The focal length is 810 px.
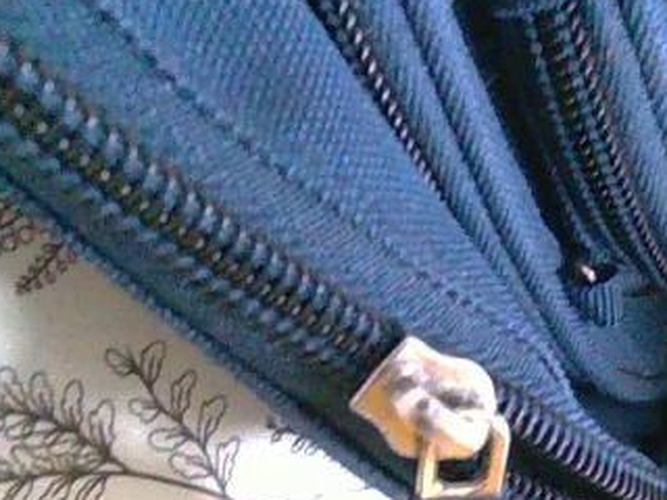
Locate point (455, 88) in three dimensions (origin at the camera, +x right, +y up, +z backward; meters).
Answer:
(0.013, 0.017, -0.085)

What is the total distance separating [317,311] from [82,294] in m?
0.029

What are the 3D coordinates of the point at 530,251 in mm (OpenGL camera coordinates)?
(24, 0, -97)

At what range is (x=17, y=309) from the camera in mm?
83

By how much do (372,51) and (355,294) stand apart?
0.024 m

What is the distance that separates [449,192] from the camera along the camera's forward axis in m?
0.088

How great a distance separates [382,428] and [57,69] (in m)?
0.043

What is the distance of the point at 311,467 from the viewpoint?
0.109m

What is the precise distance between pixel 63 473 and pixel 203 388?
0.019 m

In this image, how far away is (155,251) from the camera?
6.9cm

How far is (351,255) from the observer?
75 millimetres

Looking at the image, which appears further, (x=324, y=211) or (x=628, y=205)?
(x=628, y=205)

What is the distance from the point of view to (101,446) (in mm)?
88

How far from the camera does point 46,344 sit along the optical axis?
8.5 centimetres

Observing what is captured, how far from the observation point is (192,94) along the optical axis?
2.71 inches

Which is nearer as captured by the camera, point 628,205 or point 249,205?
point 249,205

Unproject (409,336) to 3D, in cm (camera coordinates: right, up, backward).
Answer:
(0.7, -0.8, -7.7)

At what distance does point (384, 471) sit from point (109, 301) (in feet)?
0.117

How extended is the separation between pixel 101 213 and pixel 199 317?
0.014 meters

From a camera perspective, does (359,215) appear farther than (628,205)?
No

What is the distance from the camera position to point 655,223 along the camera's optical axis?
0.330ft
